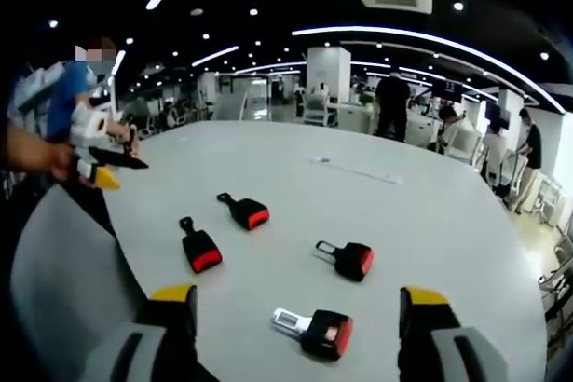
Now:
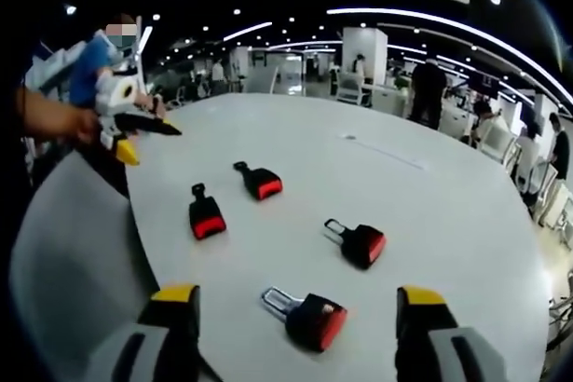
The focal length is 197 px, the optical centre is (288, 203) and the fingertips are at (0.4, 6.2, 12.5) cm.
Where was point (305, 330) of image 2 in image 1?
[318, 342]
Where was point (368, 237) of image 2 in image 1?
[358, 252]
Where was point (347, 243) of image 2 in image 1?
[339, 261]
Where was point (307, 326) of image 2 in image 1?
[320, 339]
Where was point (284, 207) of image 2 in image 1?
[273, 234]
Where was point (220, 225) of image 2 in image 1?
[217, 257]
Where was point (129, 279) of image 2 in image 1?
[125, 311]
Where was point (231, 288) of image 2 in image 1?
[239, 315]
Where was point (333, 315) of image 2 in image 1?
[341, 325]
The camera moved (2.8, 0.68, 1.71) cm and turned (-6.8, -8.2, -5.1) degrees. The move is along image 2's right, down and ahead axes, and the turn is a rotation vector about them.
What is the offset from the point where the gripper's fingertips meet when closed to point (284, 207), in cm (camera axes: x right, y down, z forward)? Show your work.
Match in image 1: (273, 234)
Lens distortion: small
Corrected for the turn = (273, 234) rotated by (6.8, 8.2, 5.1) degrees = (300, 210)
Parallax in x = 300 − 284 = 16 px
Pixels from centre = 300 − 288 = 12 px
Depth = (focal length × move right − pixels from centre × move ahead) ÷ parallax = (197 × 2.8 − 12 × 1.71) ÷ 16 = (551.6 − 20.52) ÷ 16 = 531.08 ÷ 16 = 33.2 cm
Right of the camera = (x − centre x) × depth ÷ focal length = (284 − 288) × 33.2 ÷ 197 = -0.7 cm
Down from the camera = (y − centre y) × depth ÷ focal length = (207 − 203) × 33.2 ÷ 197 = 0.7 cm
Offset = (right, down, depth) − fingertips = (-0.7, 0.7, 33.2) − (0.4, 6.2, 12.5) = (-1.1, -5.5, 20.7) cm
Between the fingers? no
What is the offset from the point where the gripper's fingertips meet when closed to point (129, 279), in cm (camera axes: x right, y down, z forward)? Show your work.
Match in image 1: (125, 311)
Lens distortion: too large to triangulate
Depth by eye ≈ 18.4 cm
Right of the camera ≈ -21.3 cm
Down from the camera ≈ 10.2 cm
Offset = (right, down, depth) − fingertips = (-21.3, 10.2, 18.4) − (0.4, 6.2, 12.5) = (-21.7, 4.0, 5.9) cm
Between the fingers? no
